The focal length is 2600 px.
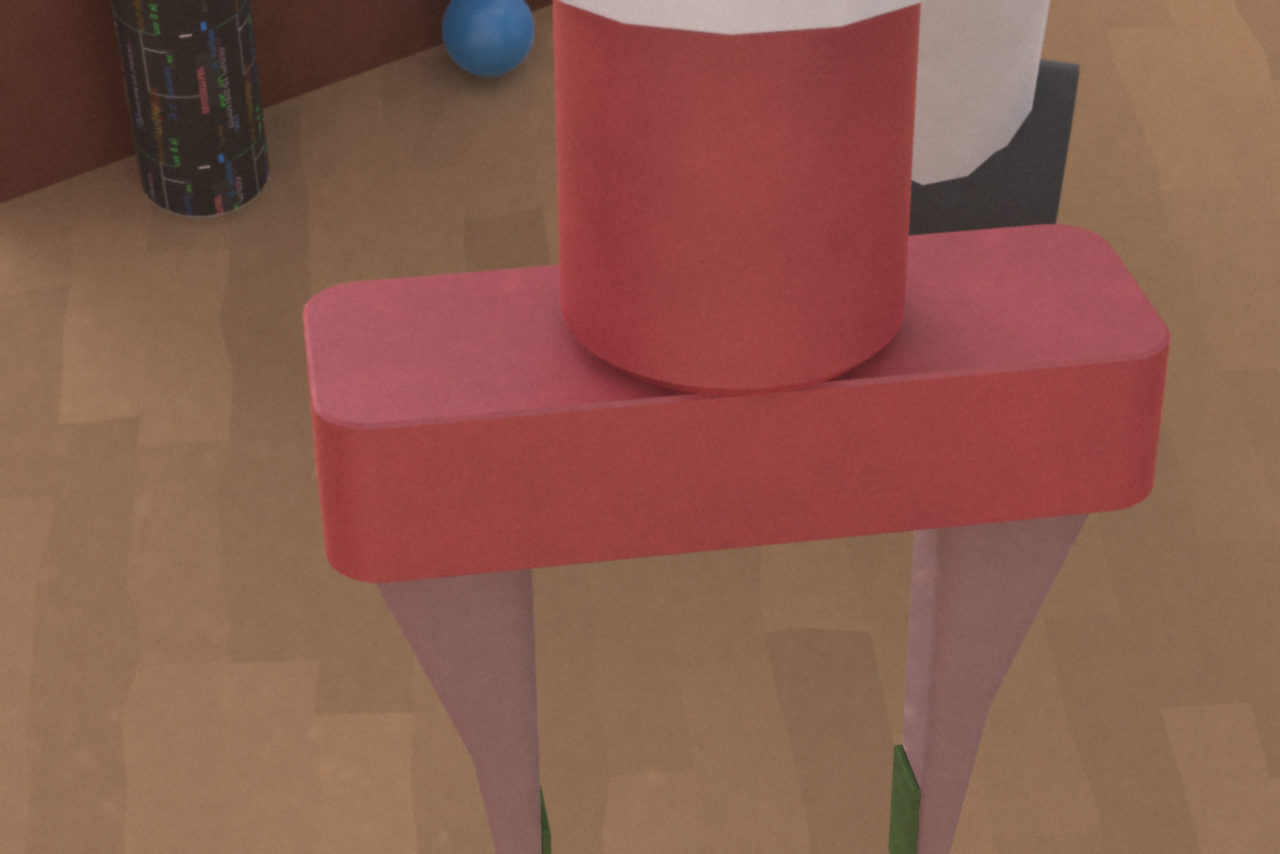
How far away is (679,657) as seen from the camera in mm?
916

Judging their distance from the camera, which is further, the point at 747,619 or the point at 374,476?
the point at 747,619

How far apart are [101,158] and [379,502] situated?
0.716 metres

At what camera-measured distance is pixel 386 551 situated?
40.7 cm

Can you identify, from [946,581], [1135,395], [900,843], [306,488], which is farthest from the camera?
[306,488]

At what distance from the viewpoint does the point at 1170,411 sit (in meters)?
1.001

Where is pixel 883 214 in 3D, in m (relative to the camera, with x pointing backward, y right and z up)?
(-0.394, 0.037, 0.032)

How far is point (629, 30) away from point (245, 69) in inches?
26.54

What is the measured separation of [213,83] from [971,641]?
627mm

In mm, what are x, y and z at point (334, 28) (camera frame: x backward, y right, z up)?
(-1105, -130, 170)

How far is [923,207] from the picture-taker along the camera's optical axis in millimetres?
918

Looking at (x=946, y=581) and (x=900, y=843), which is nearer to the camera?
(x=946, y=581)

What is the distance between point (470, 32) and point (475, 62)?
14 millimetres

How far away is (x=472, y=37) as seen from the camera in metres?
1.103

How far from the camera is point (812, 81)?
373 millimetres

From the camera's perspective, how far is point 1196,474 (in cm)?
97.9

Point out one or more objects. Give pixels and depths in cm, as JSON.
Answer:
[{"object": "ball", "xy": [488, 34], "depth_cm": 110.1}]

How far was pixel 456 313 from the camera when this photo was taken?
0.424 metres
